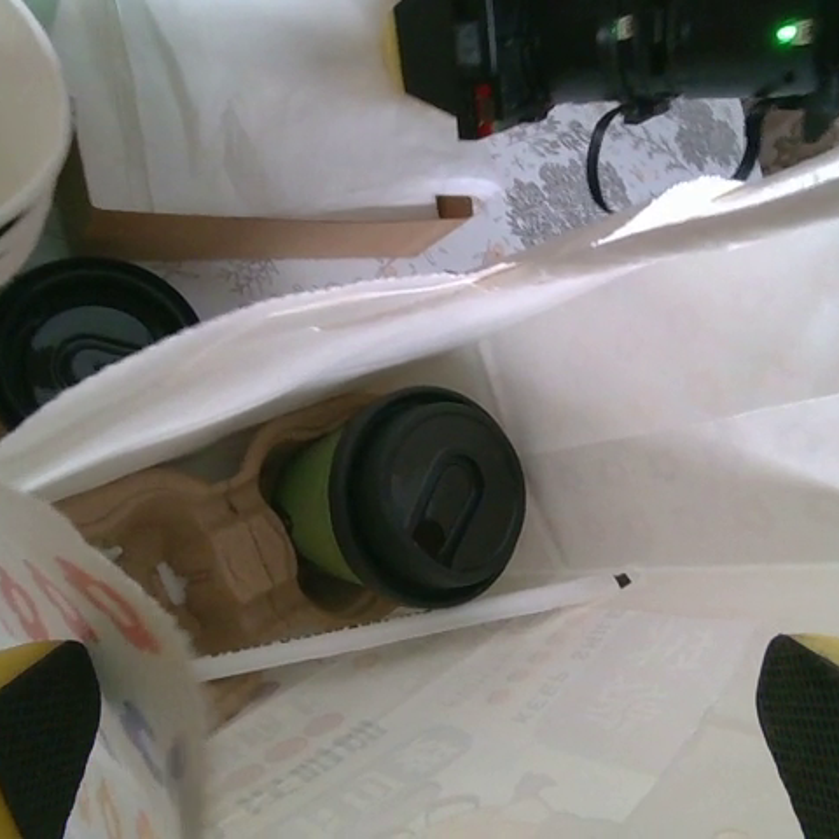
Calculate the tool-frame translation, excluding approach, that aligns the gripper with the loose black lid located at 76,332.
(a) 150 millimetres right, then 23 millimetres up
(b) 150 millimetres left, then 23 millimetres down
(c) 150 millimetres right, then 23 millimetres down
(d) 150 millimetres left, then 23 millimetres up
b

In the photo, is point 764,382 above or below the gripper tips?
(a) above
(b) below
a

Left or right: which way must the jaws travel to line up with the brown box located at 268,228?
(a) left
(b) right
a

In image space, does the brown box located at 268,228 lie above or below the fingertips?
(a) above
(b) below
a

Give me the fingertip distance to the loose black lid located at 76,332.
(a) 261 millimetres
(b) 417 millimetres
a

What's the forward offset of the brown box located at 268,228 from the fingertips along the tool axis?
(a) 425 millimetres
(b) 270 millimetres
b

